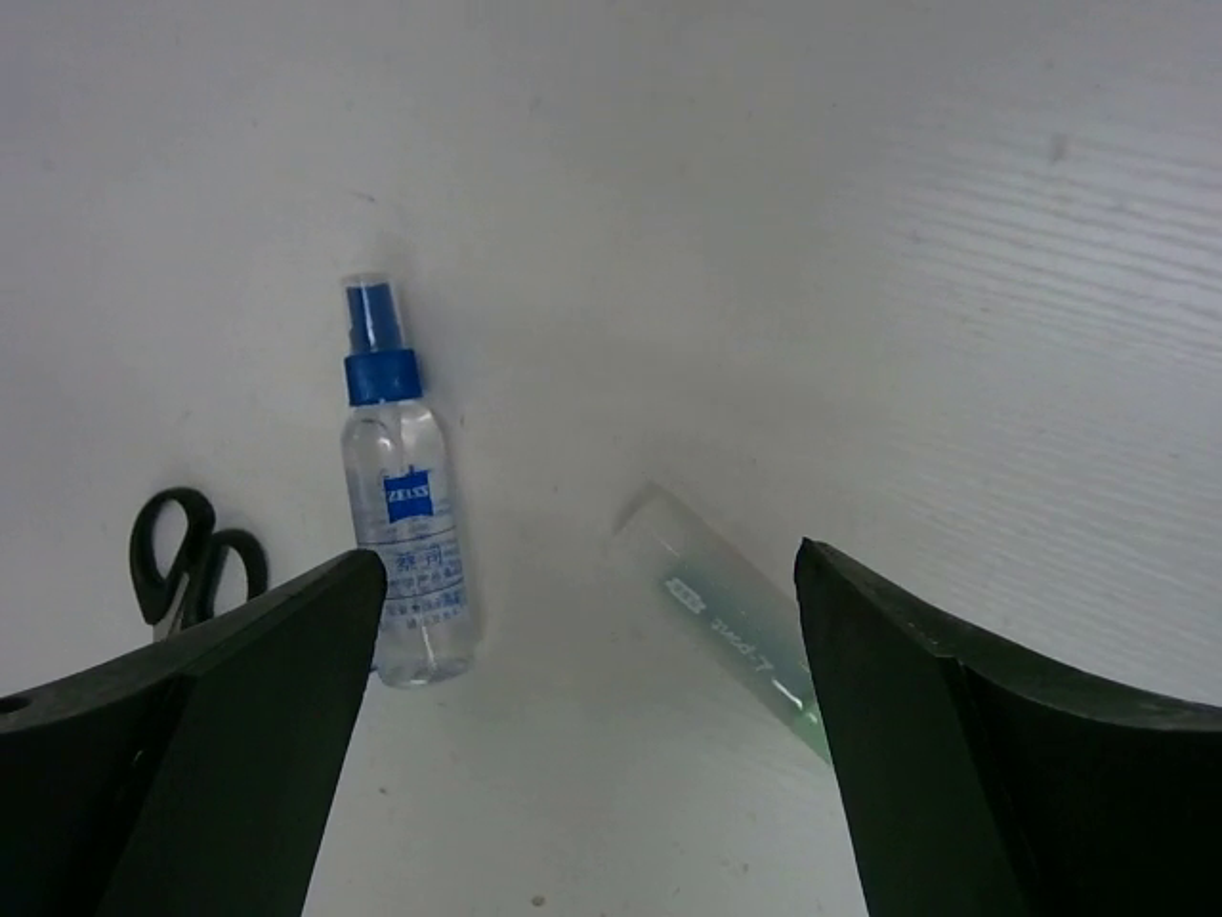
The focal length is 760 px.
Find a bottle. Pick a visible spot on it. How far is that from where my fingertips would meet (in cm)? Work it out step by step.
Where the fingertips would meet: pixel (588, 561), depth ≈ 14.9 cm
Bottle: pixel (396, 463), depth ≈ 23.0 cm
Ahead = object depth - fingertip depth = 23.0 - 14.9 = 8.1 cm
Right of the fingertips ≈ -6.1 cm
Down from the fingertips ≈ -1.9 cm
Total distance = sqrt(ahead^2 + right^2 + down^2) = sqrt(8.1^2 + (-6.1)^2 + (-1.9)^2) = 10.3 cm
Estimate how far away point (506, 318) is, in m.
0.236
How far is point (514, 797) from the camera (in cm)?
26.4
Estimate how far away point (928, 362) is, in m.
0.199
